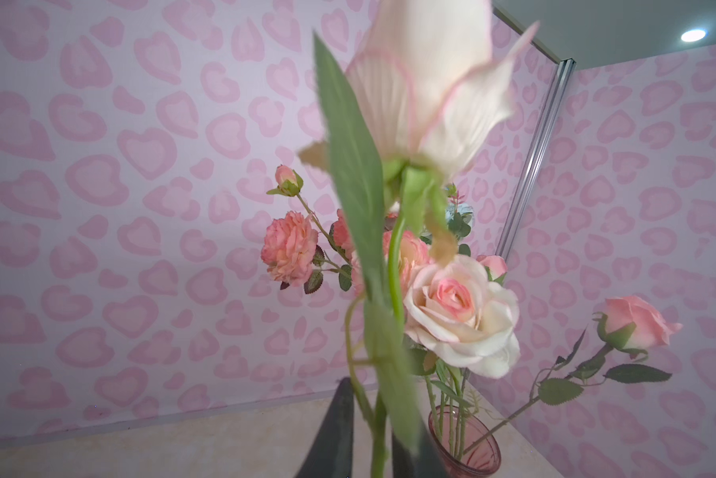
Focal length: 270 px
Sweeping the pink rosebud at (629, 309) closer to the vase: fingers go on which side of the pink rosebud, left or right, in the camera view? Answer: Right
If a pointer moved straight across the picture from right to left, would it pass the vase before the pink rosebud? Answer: No
